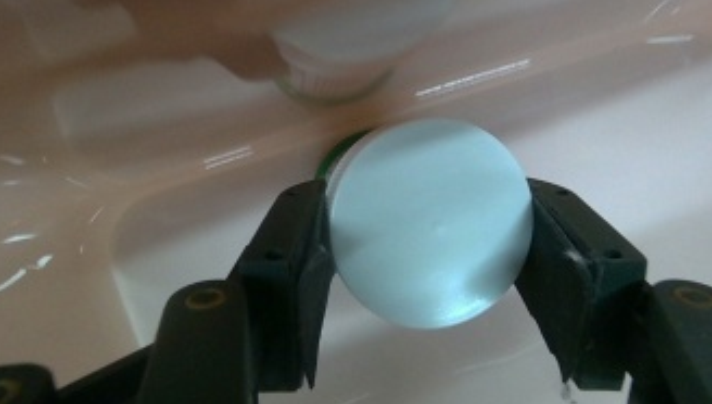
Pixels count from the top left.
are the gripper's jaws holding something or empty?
they look closed around a round, pale-topped object.
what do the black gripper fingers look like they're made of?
dark, hard plastic, by the look of it
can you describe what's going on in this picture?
two black gripper fingers are on either side of a round object with a smooth pale bluish top. it's over a shiny white surface that looks like a basin or tub, and the glossy wall behind shows a reflection of the object.
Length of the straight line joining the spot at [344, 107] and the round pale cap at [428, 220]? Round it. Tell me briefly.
Looks like 6 cm.
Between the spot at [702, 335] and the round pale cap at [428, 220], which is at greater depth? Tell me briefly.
The round pale cap at [428, 220].
